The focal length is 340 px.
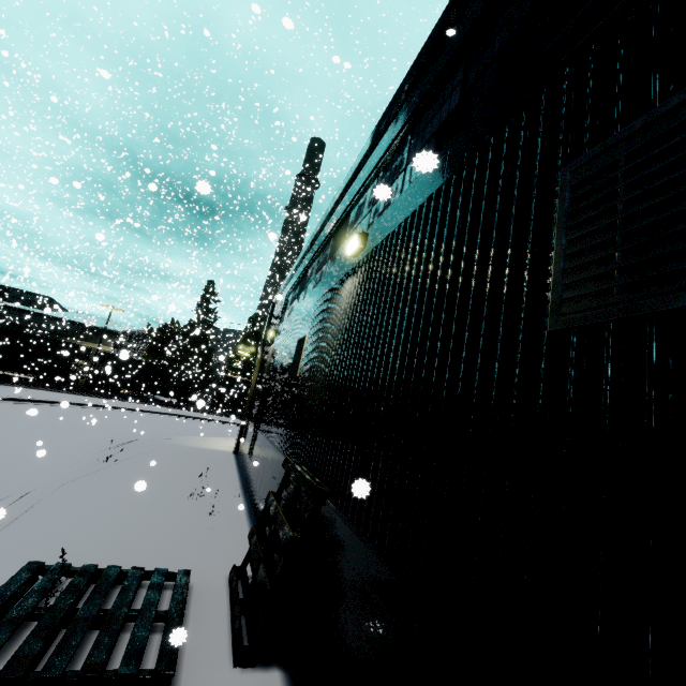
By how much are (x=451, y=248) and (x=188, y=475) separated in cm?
1095

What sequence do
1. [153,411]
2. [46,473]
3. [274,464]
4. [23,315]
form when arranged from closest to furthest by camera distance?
[274,464] < [46,473] < [153,411] < [23,315]

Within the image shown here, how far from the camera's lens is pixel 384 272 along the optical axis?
14.4ft

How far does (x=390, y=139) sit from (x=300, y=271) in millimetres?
6765

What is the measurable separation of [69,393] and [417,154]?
124 feet

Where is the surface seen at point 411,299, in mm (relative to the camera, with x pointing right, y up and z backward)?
(691, 441, -3484)

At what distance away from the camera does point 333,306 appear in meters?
6.37

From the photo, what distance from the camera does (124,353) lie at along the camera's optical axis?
7.29m

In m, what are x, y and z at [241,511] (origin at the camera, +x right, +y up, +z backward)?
(-2.50, -4.16, -8.46)

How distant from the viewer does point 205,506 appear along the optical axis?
8.30 metres

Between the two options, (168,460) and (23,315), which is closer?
(168,460)

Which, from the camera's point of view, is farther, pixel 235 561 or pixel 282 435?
pixel 282 435

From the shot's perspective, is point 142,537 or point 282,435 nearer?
point 142,537

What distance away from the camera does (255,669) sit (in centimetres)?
361

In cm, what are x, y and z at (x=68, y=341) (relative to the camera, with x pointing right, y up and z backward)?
(-3472, 20, -4331)

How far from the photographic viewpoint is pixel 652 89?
5.44 feet

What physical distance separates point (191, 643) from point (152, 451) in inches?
430

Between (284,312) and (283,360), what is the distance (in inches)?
171

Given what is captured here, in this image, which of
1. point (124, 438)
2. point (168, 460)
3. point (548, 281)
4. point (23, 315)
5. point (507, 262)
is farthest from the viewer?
point (23, 315)

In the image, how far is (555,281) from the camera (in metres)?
1.85

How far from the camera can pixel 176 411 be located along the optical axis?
33844 millimetres

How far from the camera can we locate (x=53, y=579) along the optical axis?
409cm

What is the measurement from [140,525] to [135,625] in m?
3.38
